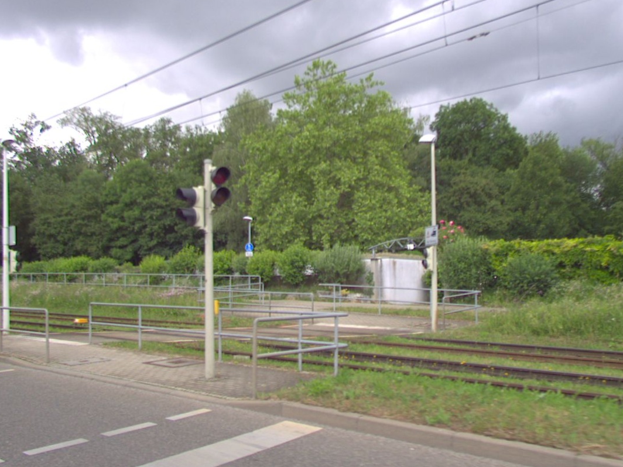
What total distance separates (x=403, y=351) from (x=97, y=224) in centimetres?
6444

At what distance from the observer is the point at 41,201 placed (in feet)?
255

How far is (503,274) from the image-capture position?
72.3 feet

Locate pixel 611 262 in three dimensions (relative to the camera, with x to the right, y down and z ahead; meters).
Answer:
(10.11, 0.96, 19.83)

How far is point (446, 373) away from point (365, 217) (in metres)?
36.4

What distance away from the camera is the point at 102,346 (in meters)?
12.8

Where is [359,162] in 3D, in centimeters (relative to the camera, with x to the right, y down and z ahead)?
(398, -568, 4913)

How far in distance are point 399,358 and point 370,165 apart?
3989cm

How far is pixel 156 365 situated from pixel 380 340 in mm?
6336

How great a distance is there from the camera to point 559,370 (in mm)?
10179

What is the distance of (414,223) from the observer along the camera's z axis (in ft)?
160

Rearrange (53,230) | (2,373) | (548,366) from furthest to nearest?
(53,230) → (548,366) → (2,373)

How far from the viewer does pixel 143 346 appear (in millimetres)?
13332

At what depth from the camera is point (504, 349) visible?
12952 millimetres

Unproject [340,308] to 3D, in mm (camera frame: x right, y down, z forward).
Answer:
(1128, 2845, 22671)

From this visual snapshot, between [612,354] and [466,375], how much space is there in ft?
15.0

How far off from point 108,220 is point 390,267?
51.2m

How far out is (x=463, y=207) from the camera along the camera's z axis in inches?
2400

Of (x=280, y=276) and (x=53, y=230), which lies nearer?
(x=280, y=276)

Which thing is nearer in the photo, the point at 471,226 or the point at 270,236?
the point at 270,236

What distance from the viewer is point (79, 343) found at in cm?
1414

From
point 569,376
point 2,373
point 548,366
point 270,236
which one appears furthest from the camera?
point 270,236

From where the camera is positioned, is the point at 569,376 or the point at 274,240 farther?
the point at 274,240
